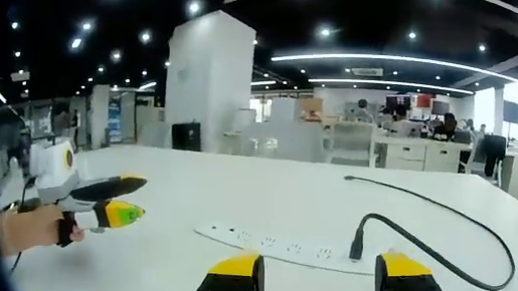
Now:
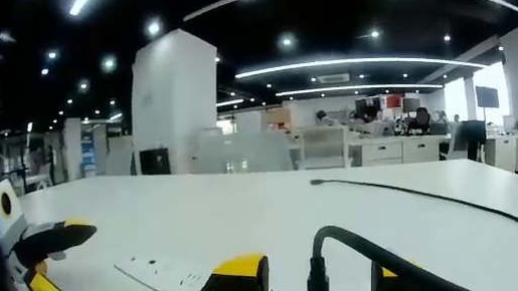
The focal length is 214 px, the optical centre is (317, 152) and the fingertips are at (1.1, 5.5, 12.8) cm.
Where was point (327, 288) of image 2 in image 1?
[361, 251]
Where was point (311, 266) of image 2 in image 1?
[356, 234]
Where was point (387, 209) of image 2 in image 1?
[404, 209]
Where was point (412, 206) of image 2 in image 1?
[424, 210]
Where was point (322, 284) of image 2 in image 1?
[360, 246]
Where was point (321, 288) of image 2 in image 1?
[359, 248]
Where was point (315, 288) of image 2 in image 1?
[355, 248]
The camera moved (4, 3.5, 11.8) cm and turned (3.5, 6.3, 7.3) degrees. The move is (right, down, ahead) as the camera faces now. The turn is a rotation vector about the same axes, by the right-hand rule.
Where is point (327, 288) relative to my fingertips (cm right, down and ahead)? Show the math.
In image 1: (361, 251)
Lens distortion: too large to triangulate
Estimated depth ≈ 13.6 cm
Right of the camera ≈ 0.7 cm
Down from the camera ≈ 10.2 cm
Offset = (right, down, depth) - fingertips = (0.7, 10.2, 13.6) - (1.1, 5.5, 12.8) = (-0.4, 4.7, 0.8) cm
Between the fingers? no
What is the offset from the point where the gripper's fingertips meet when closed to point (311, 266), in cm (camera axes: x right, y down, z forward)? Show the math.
In image 1: (356, 234)
Lens distortion: too large to triangulate
Estimated depth ≈ 13.6 cm
Right of the camera ≈ -0.5 cm
Down from the camera ≈ 8.1 cm
Offset = (right, down, depth) - fingertips = (-0.5, 8.1, 13.6) - (1.1, 5.5, 12.8) = (-1.6, 2.6, 0.8) cm
Between the fingers? no
